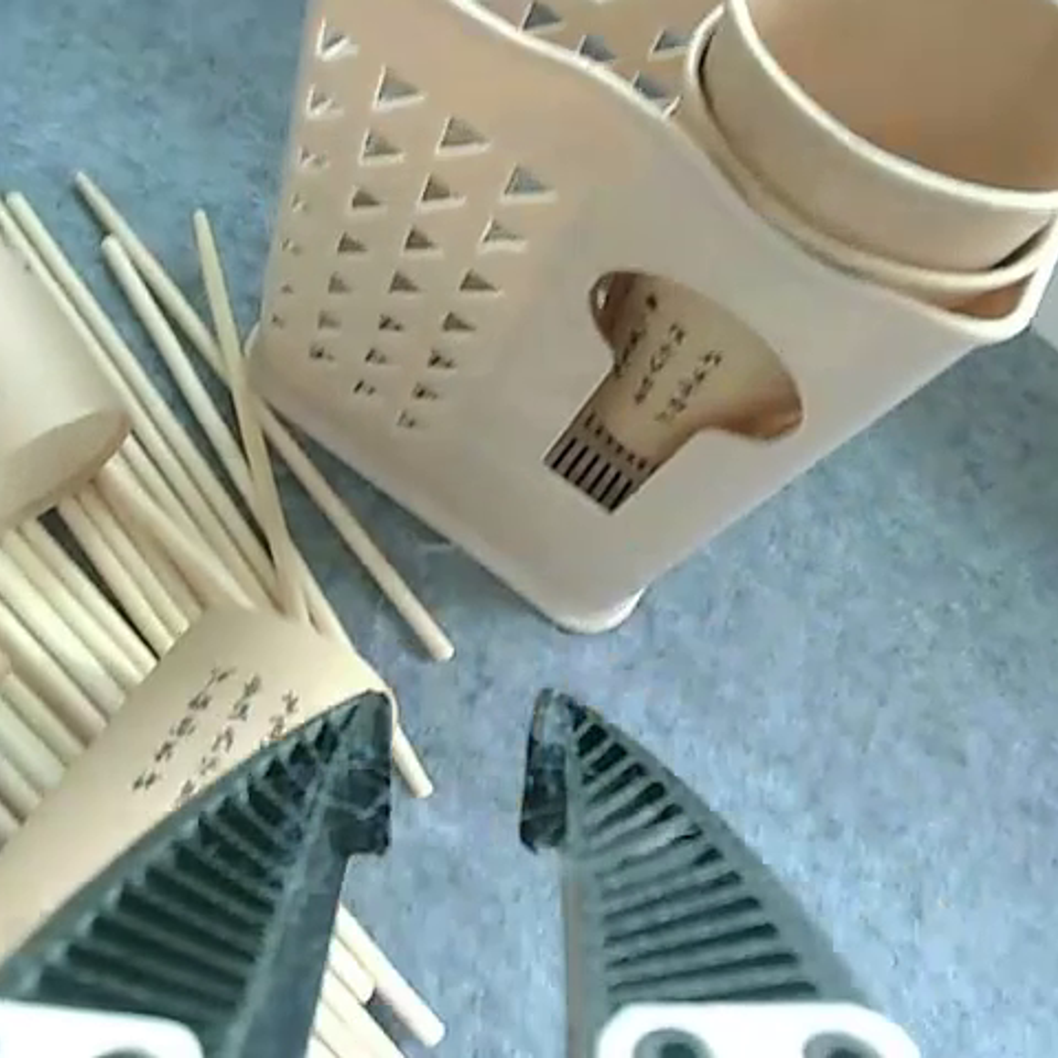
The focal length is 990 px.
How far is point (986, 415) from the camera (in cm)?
39.6
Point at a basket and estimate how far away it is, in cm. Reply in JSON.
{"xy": [472, 353], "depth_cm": 23.5}
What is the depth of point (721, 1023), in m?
0.07
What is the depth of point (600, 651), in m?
0.30
